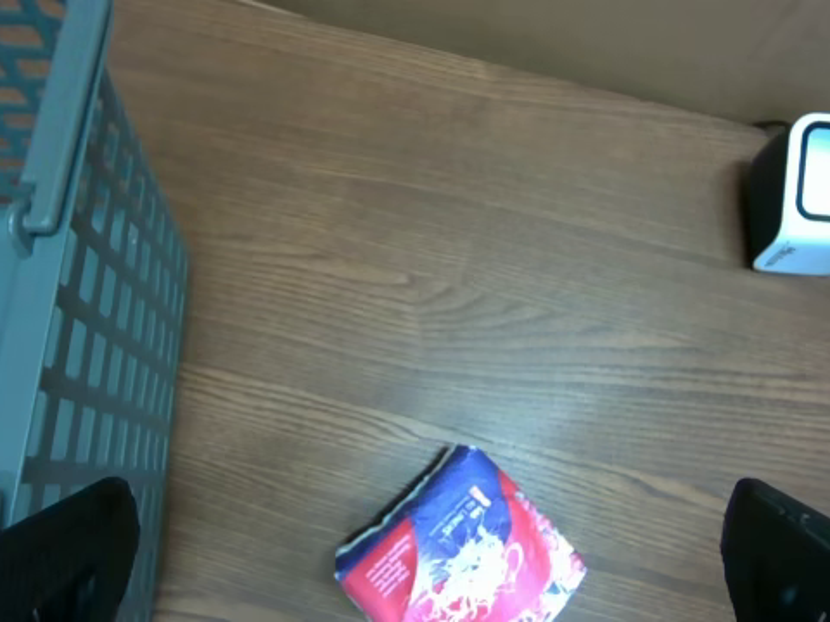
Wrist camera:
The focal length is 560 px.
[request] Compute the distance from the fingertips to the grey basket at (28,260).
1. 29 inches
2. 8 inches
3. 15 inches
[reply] 2.
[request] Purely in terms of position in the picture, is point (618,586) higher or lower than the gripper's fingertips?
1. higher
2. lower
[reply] 2.
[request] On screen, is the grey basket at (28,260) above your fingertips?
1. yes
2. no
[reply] 1.
